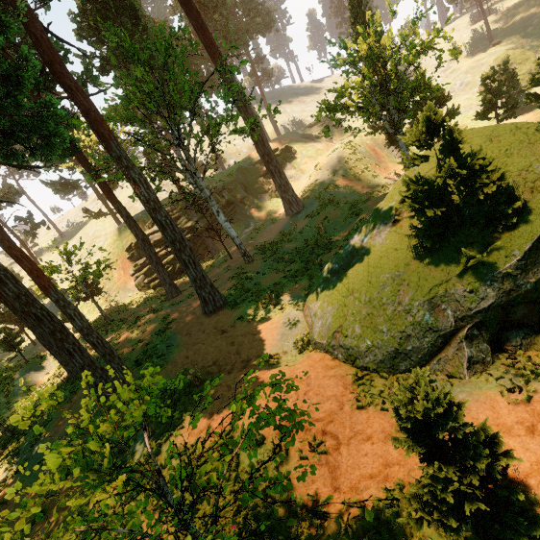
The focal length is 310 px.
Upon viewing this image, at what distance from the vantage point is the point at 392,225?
11798 mm

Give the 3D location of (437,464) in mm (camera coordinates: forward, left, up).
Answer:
(4222, -2347, -2728)

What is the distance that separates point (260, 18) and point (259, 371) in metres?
62.3

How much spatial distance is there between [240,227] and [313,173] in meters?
11.1

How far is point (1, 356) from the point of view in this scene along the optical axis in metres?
34.9

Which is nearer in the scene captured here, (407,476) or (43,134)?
(407,476)

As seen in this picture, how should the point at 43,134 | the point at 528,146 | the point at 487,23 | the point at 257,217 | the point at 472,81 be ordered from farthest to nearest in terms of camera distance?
the point at 487,23, the point at 472,81, the point at 257,217, the point at 43,134, the point at 528,146

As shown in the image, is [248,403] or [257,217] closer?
[248,403]

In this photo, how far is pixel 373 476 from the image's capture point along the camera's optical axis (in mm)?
7075

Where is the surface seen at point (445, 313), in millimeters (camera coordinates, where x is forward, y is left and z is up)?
(8564, -4933, -1238)

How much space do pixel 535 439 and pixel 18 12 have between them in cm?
2060

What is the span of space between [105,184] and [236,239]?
10.9 m

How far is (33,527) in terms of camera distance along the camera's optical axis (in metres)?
10.6

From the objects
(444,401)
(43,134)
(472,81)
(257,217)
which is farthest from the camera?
(472,81)

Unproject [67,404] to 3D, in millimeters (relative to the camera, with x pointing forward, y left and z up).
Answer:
(16936, 11140, -7402)

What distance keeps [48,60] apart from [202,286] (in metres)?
13.2

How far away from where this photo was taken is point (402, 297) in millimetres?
9473

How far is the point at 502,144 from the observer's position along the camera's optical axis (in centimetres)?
1003

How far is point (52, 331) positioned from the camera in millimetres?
14277

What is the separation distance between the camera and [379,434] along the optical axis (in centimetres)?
790

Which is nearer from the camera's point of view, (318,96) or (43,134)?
(43,134)

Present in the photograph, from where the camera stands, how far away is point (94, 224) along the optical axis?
62.7m

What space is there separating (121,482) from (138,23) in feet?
124
